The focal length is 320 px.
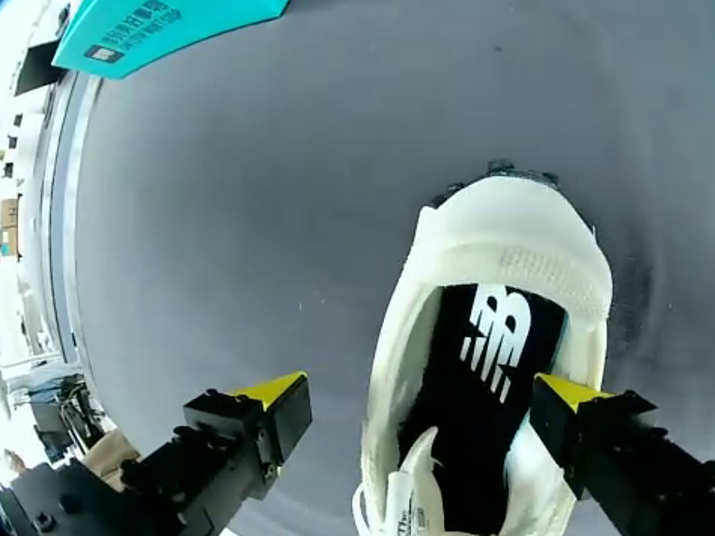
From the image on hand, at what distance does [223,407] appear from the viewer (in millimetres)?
73

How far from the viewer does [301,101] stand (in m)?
0.195

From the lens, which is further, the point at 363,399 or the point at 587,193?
the point at 363,399

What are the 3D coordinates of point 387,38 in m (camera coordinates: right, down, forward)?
(0.012, -0.149, 0.166)

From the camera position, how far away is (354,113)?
7.14 inches

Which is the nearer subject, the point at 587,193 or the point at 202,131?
the point at 587,193

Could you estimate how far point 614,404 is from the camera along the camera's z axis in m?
0.060

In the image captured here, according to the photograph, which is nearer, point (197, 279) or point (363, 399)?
point (363, 399)

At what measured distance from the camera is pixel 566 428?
67 millimetres

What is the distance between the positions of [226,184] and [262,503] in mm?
338

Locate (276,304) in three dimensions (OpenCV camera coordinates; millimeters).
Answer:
(-59, 26, 222)

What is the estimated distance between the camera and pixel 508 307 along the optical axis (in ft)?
0.401

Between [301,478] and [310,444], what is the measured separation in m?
0.053

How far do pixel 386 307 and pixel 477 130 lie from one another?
11.7 centimetres

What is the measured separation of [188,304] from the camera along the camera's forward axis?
0.872 feet

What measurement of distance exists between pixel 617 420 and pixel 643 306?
0.418 feet

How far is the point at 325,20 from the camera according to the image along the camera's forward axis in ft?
0.595
